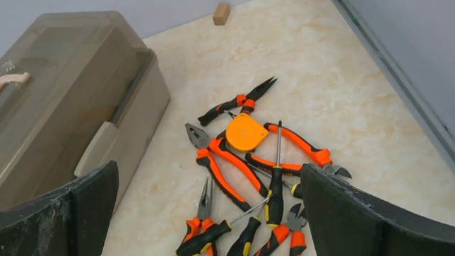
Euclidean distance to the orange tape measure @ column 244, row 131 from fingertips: 35.1 cm.
